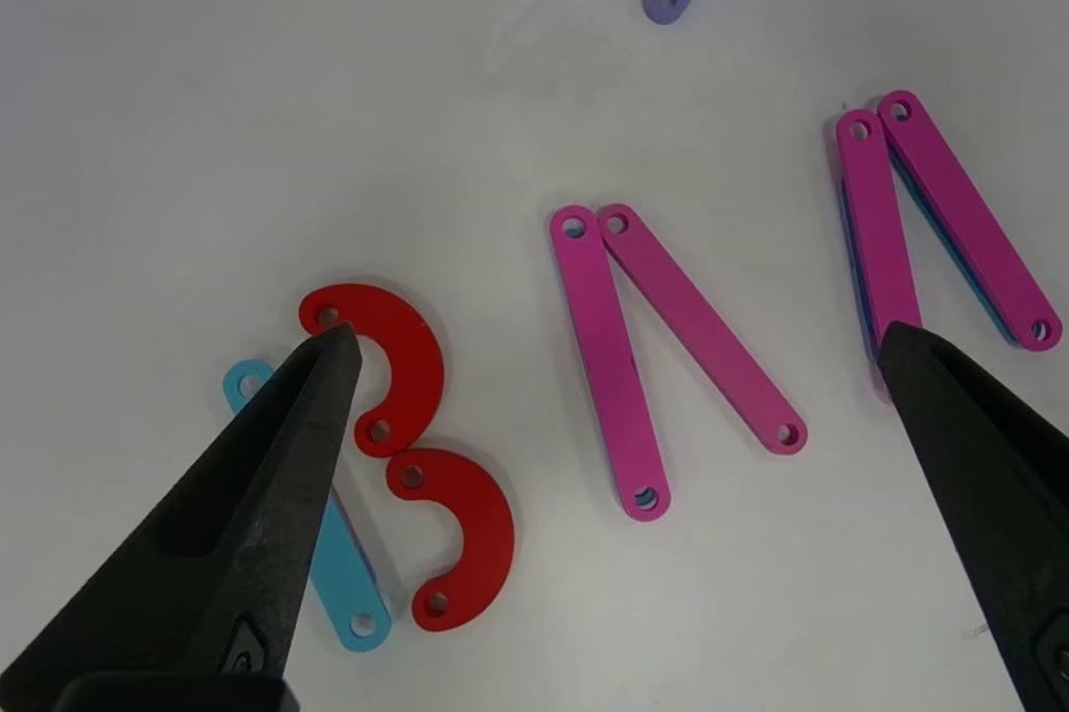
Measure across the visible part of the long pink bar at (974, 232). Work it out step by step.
True size ≈ 12.9 cm
Edges: (887, 96), (1048, 348)
Apparent size = √((1048 − 887)² + (348 − 96)²) = 299 px
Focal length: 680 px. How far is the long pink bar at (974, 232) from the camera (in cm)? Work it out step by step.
Distance = focal length × true size / apparent size = 680 × 12.9 / 299 = 29.3 cm
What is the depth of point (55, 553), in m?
0.256
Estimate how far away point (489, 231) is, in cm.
28.1
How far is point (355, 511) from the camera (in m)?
0.267
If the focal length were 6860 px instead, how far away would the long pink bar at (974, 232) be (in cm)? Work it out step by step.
Distance = focal length × true size / apparent size = 6860 × 12.9 / 299 = 296.0 cm
